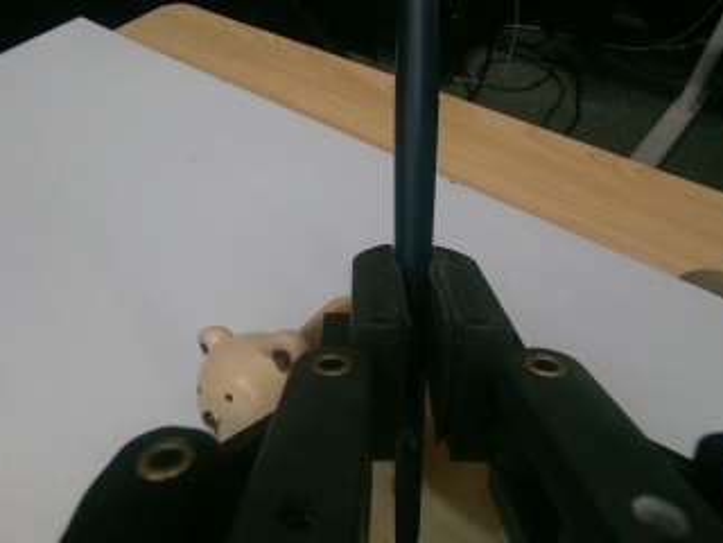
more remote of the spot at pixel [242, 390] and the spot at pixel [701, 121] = the spot at pixel [701, 121]
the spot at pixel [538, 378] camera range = 6.8 centimeters
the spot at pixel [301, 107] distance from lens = 37.2 centimeters
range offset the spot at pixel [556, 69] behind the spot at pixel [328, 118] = 121.0 centimeters
